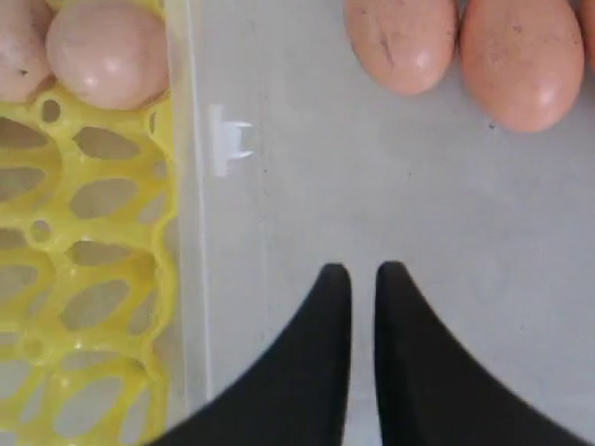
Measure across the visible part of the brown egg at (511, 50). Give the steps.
Physical span ~ 4.1 cm
Endpoints: (461, 50), (582, 50)
Span in pixels = 582 - 461 = 121 px
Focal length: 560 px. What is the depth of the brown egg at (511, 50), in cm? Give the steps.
Depth = focal length * physical span / span in pixels = 560 * 4.1 / 121 = 19.0 cm
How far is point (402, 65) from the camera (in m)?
0.20
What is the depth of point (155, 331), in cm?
23.9
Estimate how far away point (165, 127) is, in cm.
22.4
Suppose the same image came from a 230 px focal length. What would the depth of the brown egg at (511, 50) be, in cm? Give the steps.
Depth = focal length * physical span / span in pixels = 230 * 4.1 / 121 = 7.8 cm
